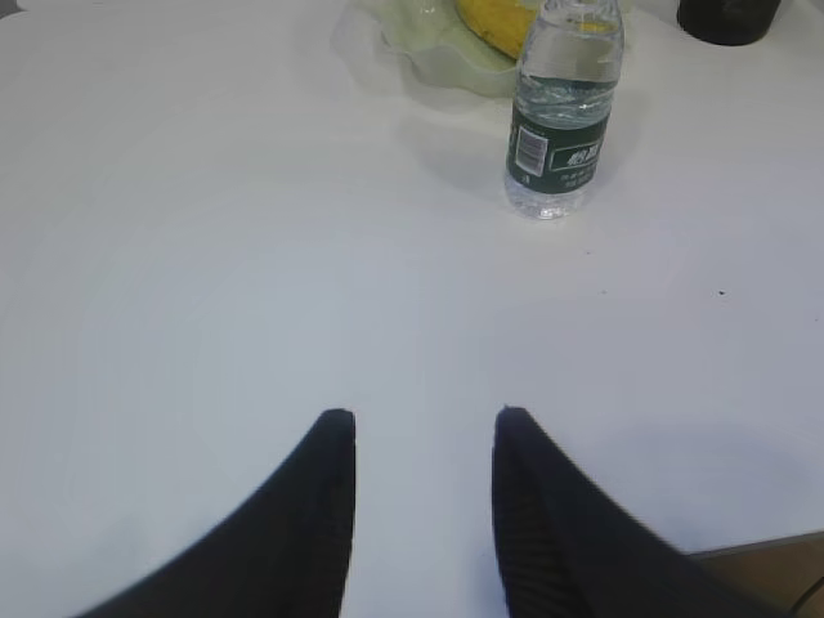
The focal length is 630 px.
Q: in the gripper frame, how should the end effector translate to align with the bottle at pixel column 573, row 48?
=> Right 0.083 metres / up 0.071 metres.
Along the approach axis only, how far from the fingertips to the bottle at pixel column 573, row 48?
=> 0.265 metres.
